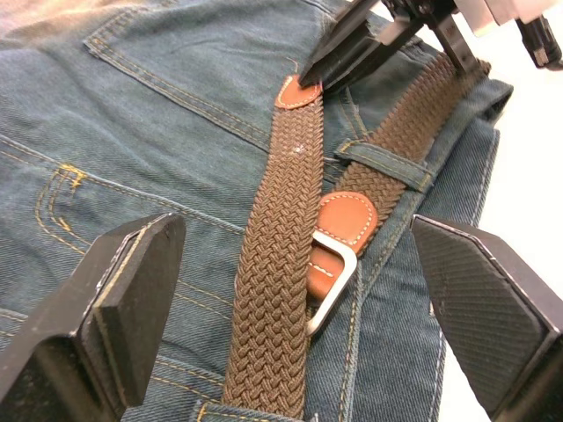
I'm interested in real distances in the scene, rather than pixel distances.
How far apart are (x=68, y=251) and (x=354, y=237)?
0.434ft

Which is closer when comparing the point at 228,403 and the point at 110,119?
the point at 228,403

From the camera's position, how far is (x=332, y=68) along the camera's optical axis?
216mm

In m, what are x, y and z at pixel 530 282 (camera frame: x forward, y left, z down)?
(0.063, -0.046, 0.013)

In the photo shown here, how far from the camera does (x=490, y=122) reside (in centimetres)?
23.2

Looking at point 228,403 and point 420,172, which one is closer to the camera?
point 228,403

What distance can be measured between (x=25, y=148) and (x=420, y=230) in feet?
0.65

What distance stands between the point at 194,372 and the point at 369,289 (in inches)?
3.28

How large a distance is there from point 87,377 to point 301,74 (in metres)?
0.20

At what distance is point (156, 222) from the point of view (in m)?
0.08

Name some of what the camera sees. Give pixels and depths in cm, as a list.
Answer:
- buckle [335,287]: 15.1 cm

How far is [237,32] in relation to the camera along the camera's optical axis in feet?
0.81

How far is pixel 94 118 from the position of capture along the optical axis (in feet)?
0.65

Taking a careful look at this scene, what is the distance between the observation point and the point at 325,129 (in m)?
0.21

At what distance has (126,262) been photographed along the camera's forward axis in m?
0.07

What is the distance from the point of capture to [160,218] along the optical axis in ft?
0.29

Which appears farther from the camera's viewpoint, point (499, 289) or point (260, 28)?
point (260, 28)

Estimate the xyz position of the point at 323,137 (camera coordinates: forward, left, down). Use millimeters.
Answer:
(211, -26, -45)
